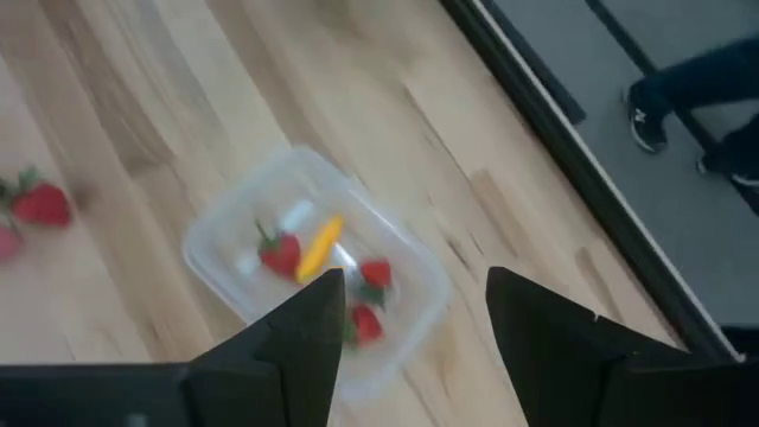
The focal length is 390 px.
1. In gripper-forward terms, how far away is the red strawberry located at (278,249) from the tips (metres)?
0.174 metres or so.
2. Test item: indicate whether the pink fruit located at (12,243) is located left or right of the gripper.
Left.
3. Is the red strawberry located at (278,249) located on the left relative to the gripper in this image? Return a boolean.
true
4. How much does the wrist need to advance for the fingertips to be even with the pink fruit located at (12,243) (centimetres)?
Approximately 16.7 centimetres.
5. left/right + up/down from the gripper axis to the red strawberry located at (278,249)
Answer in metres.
You'd move 0.090 metres to the left and 0.073 metres down.
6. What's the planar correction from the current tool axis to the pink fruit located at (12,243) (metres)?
To center the pink fruit located at (12,243) on the tool axis, the gripper moves 0.290 metres to the left and 0.066 metres down.
